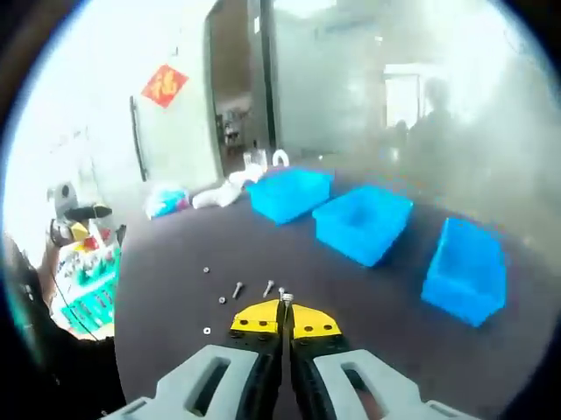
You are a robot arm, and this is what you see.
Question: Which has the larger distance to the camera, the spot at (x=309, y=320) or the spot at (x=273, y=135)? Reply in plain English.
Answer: I'd go with the spot at (x=273, y=135).

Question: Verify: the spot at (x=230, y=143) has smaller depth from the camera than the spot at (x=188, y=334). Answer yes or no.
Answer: no

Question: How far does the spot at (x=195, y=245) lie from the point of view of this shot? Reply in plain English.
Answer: Close to 0.316 m.

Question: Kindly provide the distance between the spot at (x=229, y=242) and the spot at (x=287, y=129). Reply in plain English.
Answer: Around 0.624 m.

